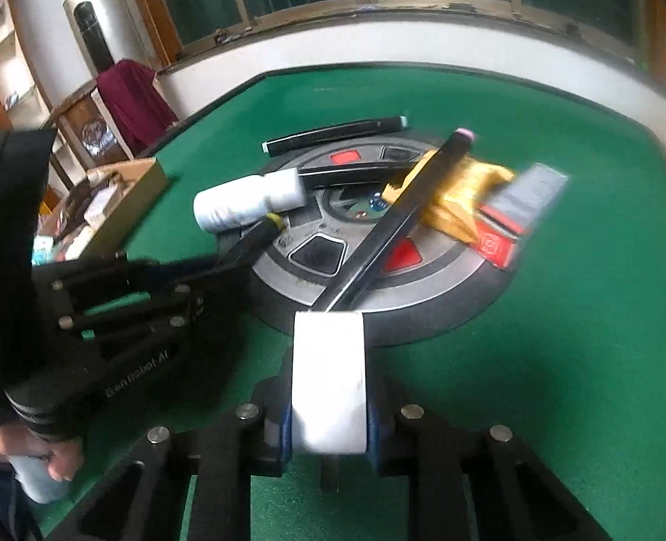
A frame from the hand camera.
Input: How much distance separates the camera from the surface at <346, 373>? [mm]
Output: 94 mm
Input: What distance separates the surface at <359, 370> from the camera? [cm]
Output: 9.5 cm
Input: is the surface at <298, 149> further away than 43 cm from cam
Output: Nope
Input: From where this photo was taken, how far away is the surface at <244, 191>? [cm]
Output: 19.8 cm
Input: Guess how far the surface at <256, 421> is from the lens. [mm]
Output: 72 mm
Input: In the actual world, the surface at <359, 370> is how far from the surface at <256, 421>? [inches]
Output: 1.5 in
